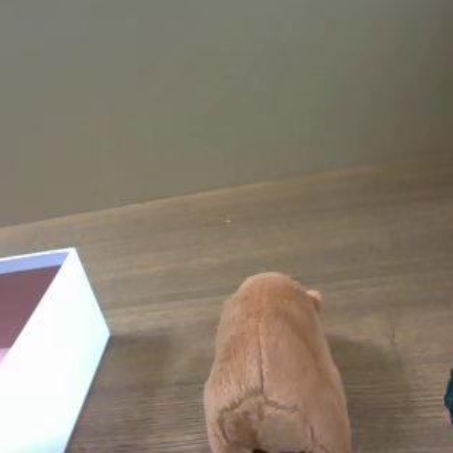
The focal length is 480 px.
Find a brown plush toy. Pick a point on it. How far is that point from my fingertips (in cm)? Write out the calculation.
Where the fingertips would meet: at (225, 362), depth ≈ 9.5 cm
Brown plush toy: at (275, 392), depth ≈ 24.3 cm
Forward = object depth − fingertip depth = 24.3 − 9.5 = 14.8 cm
Right of the fingertips ≈ 2.5 cm
Down from the fingertips ≈ 7.0 cm
Total distance = √(forward² + right² + down²) = √(14.8² + 2.5² + 7.0²) = 16.6 cm
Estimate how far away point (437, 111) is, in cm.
58.1
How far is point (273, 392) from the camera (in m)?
0.243
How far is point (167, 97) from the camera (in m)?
0.585
